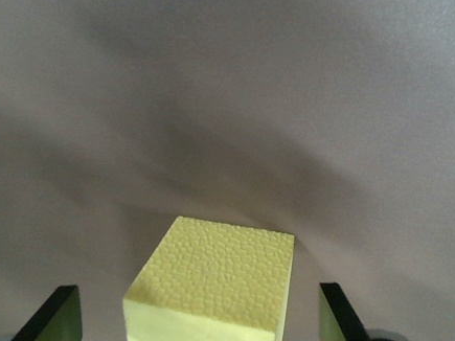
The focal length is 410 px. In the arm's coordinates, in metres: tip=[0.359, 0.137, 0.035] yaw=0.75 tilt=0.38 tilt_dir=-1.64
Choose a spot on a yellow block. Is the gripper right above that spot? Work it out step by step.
Yellow block: at (212, 308)
Where the gripper would land: (200, 289)
Offset right in the image ≈ 0.010 m
Offset up in the image ≈ 0.003 m
Image right, in the arm's axes = (cos(yaw), sin(yaw)) = (cos(0.75), sin(0.75)) = (0.732, 0.682)
Image up, in the arm's axes = (-sin(yaw), cos(yaw)) = (-0.682, 0.732)
Move = offset right × image right + offset up × image up = 0.010 × (0.732, 0.682) + 0.003 × (-0.682, 0.732) = (0.005, 0.009) m
Goal = tip + move = (0.359, 0.137) + (0.005, 0.009) = (0.364, 0.146) m
Distance to move = √(0.005² + 0.009²) = 0.010 m
Lined up (within 0.02 m)? 0.010 < 0.02, so yes
